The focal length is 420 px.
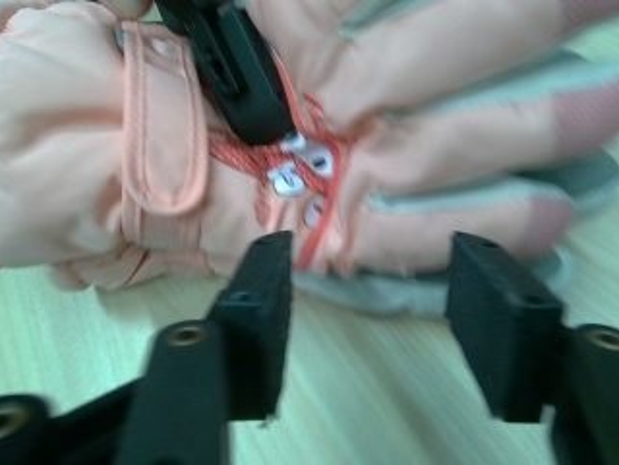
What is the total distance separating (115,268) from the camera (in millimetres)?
170

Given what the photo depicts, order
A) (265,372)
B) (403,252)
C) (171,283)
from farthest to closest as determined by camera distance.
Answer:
(171,283)
(403,252)
(265,372)

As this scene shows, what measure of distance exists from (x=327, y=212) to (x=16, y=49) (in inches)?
4.53

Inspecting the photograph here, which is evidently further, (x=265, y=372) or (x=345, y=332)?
(x=345, y=332)

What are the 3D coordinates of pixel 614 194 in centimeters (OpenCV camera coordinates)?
(12.3, -1.5, 16.3)

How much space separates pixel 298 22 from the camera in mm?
128

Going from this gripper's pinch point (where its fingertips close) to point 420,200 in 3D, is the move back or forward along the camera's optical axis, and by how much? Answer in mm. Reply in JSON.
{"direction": "forward", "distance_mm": 20}

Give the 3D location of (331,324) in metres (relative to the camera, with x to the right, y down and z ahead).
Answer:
(0.009, 0.035, 0.158)

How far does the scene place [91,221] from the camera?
5.84 inches

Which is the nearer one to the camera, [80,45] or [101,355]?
[80,45]

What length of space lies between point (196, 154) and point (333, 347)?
8.4 centimetres

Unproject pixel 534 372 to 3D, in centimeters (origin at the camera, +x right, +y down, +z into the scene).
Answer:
(3.9, 2.4, 7.0)

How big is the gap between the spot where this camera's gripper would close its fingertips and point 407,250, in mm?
25

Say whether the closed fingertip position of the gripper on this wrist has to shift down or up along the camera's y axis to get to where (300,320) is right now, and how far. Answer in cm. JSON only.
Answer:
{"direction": "down", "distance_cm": 2.7}

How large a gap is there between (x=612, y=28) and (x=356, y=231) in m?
0.186

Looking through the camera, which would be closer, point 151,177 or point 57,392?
point 151,177

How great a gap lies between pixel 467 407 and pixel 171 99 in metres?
0.144

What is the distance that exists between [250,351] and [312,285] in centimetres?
8.9

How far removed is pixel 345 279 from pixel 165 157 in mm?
76

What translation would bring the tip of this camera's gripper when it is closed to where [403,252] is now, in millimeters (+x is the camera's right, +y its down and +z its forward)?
(15, 0, 21)

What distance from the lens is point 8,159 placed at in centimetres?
14.0

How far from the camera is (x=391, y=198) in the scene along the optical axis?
0.137m

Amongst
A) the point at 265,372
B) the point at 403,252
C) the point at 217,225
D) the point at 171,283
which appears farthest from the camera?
the point at 171,283

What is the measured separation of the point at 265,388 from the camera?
0.245ft

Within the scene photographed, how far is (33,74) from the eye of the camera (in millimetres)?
140

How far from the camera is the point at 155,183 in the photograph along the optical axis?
145 mm

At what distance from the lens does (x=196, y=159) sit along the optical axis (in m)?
0.146
